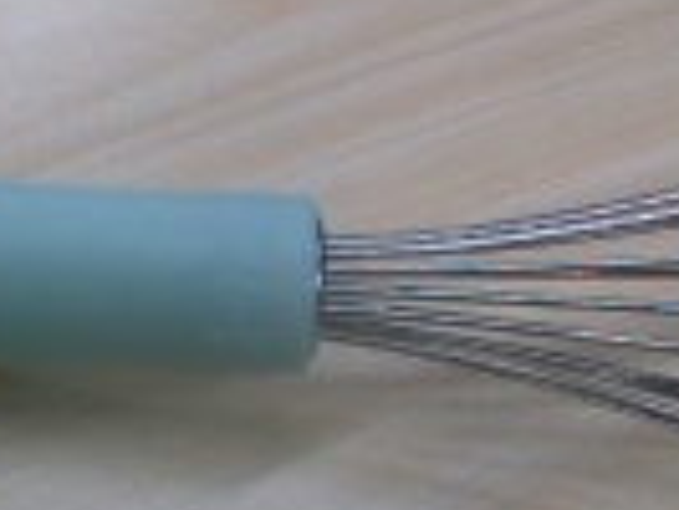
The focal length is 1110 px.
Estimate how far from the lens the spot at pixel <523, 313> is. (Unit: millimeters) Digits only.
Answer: 166
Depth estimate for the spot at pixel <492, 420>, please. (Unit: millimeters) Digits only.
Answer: 153
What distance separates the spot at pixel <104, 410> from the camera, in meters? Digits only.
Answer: 0.141
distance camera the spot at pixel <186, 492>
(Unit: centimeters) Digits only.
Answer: 13.6
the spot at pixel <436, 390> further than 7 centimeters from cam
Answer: Yep
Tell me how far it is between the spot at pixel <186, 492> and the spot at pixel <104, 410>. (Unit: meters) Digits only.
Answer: 0.015
